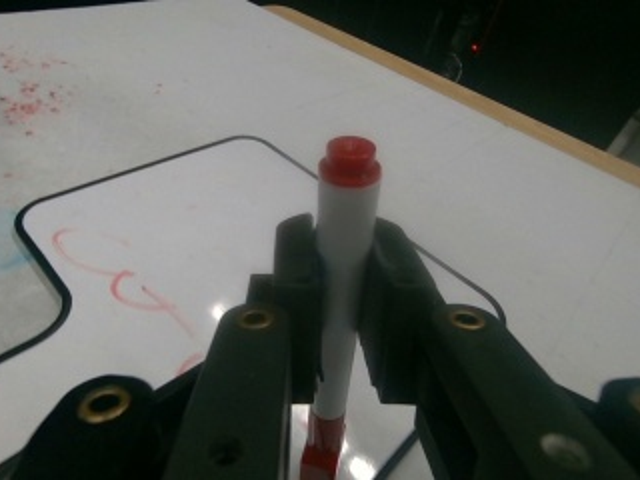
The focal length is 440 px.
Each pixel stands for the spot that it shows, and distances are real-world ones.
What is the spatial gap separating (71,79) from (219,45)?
0.499ft

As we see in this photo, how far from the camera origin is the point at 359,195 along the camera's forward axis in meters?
0.080

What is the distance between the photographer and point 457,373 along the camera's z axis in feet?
0.204

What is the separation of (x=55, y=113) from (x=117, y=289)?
170 mm

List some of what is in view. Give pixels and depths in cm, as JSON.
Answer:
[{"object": "red scribble", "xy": [121, 279], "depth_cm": 19.0}, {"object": "red-capped whiteboard marker", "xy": [343, 249], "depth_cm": 8.6}]

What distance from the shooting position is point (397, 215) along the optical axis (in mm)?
271

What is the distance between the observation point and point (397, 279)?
77 mm

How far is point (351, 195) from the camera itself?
0.263ft

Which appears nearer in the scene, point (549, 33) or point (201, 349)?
point (201, 349)

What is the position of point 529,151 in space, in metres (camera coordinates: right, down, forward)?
(0.175, -0.075, 0.372)

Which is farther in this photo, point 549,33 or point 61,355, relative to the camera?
point 549,33

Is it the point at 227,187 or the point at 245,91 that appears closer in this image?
the point at 227,187

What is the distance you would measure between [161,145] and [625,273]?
30.0cm

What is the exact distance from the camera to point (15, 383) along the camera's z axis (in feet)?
0.483

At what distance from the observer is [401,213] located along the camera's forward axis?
27.2 cm

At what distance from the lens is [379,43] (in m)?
1.513

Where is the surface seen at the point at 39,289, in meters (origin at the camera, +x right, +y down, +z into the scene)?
(-0.122, 0.021, 0.182)

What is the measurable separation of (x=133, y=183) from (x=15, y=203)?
0.059m
